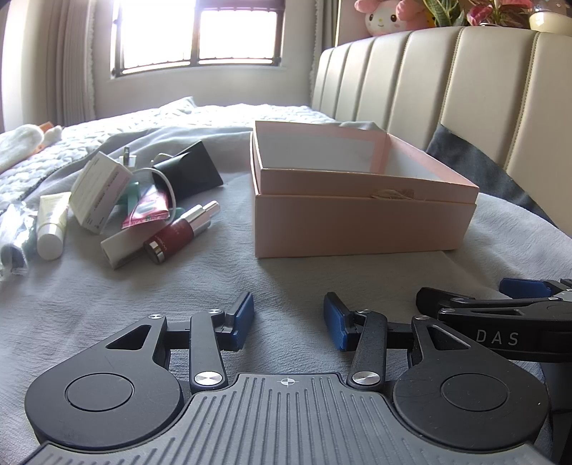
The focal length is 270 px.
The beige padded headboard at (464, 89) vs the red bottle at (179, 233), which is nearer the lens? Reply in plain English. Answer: The red bottle is nearer.
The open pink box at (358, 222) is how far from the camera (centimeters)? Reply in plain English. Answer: I'd say 19.3 centimetres.
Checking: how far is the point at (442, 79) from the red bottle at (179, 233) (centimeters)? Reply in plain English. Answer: It's about 54.3 centimetres.
